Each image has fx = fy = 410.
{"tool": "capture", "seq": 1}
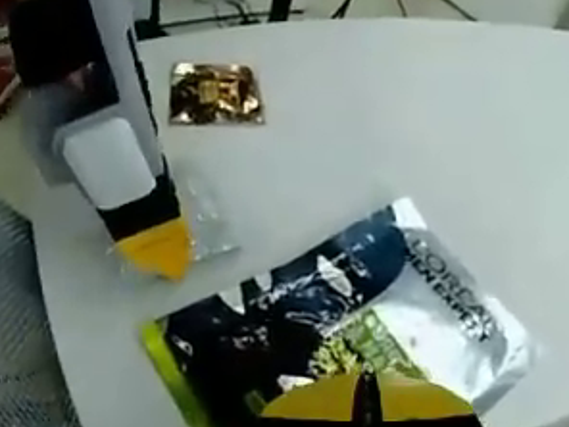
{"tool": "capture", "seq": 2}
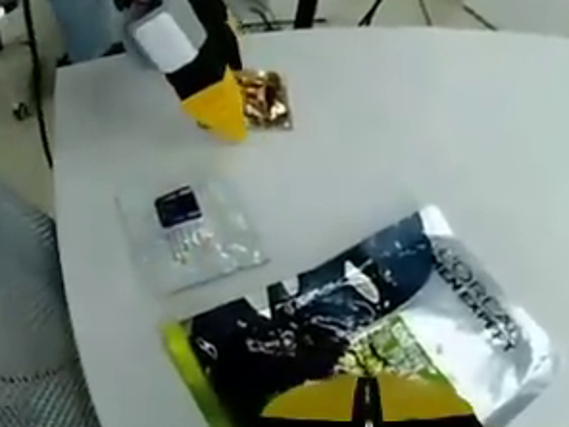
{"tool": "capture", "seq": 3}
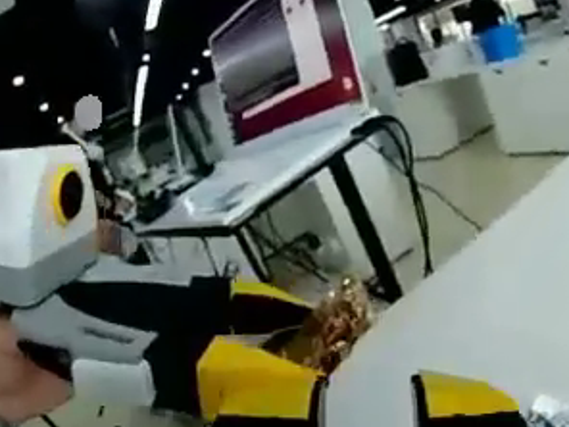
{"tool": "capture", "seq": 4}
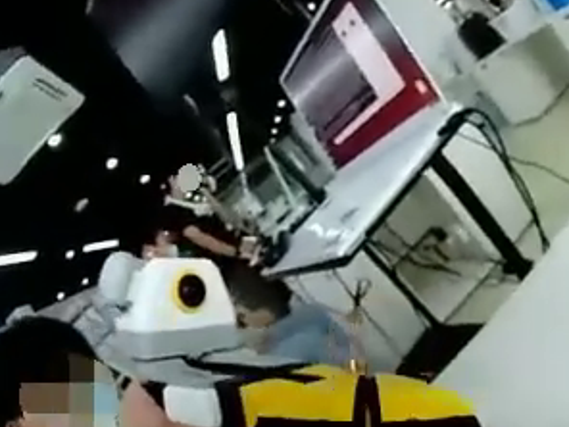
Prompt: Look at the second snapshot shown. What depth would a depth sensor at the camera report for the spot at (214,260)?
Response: Approximately 0.192 meters.

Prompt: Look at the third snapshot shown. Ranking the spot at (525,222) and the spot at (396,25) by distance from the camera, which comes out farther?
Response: the spot at (396,25)

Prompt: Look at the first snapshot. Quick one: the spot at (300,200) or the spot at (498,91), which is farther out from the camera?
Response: The spot at (498,91) is the farther one.

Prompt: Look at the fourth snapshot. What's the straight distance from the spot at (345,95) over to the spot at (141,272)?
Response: Around 0.487 meters.

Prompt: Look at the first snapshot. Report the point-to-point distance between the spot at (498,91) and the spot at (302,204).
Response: I'd say 0.256 meters.

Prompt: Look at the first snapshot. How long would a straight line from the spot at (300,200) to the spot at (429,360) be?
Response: It comes to 0.107 meters.

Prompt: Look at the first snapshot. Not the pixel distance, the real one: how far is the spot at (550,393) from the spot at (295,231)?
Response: Just about 0.162 meters.

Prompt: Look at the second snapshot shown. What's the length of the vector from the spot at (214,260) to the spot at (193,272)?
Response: Somewhere around 0.012 meters.

